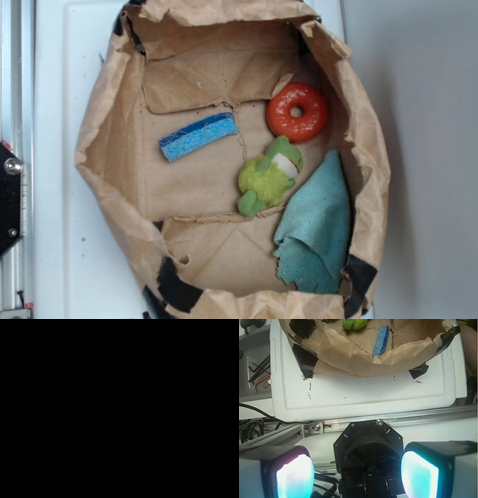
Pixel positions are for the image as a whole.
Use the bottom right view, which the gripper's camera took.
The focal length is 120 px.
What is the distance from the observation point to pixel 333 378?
269 mm

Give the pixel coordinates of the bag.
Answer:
[332, 349]

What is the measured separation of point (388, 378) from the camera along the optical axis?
26.3 cm

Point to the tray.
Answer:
(362, 393)

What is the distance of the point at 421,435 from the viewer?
27.6 cm

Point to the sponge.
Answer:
[381,341]
